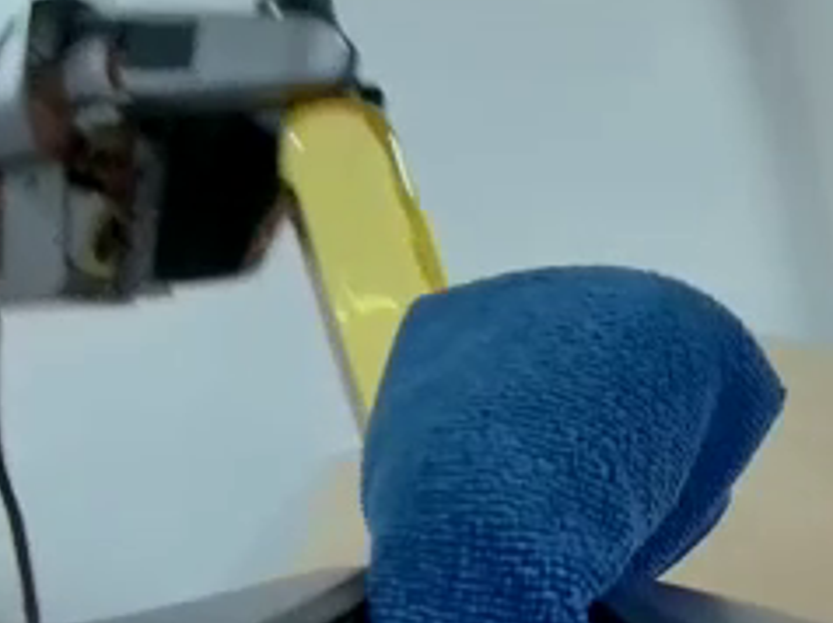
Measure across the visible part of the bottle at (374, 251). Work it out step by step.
Real size ≈ 4.3 cm
Opposite edges: (310, 273), (433, 232)
Apparent size = √((433 − 310)² + (273 − 232)²) = 130 px
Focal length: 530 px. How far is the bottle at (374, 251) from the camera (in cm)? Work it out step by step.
Distance = focal length × real size ÷ apparent size = 530 × 4.3 ÷ 130 = 17.5 cm
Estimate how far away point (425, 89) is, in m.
0.982
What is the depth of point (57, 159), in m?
0.152
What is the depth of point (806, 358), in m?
0.927
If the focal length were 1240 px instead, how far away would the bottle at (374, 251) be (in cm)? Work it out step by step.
Distance = focal length × real size ÷ apparent size = 1240 × 4.3 ÷ 130 = 41.0 cm
